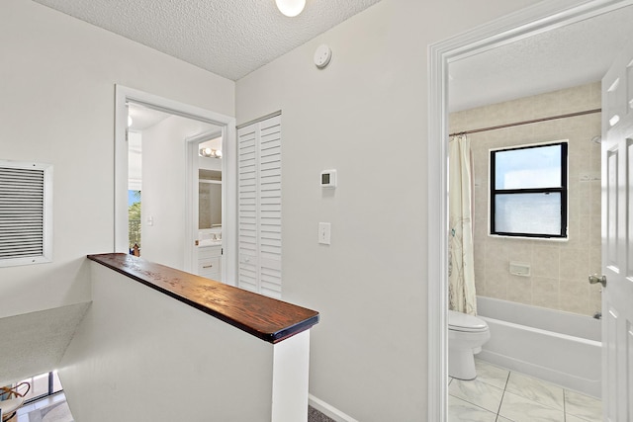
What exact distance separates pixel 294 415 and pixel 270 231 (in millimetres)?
1586

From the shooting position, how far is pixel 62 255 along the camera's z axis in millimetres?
1729

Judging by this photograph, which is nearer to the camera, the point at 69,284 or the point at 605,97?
the point at 605,97

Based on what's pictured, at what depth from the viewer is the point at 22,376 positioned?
2.04 m

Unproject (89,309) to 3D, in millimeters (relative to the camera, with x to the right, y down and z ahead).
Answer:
(-1452, 633, 1869)

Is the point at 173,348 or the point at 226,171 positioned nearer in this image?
the point at 173,348

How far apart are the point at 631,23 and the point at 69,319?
3791 millimetres

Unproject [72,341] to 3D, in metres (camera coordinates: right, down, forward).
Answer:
(-1.74, 0.93, 2.09)

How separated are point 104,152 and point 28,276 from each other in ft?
2.68

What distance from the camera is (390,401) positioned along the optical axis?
1.52 metres

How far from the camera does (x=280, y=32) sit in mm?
1841

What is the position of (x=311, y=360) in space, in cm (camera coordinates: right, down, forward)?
(-4, 98, 191)

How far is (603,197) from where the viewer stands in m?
1.40

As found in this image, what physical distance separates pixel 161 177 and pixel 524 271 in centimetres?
414

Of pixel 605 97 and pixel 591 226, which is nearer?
pixel 605 97

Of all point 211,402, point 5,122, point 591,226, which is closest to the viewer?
point 211,402

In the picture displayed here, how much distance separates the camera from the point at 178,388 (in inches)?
38.8

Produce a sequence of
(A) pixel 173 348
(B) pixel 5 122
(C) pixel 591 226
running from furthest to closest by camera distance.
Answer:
(C) pixel 591 226, (B) pixel 5 122, (A) pixel 173 348

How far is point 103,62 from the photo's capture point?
1.86 meters

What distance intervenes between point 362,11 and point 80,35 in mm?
1696

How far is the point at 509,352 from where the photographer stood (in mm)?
2480

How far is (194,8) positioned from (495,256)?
324 centimetres

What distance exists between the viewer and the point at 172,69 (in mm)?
2176
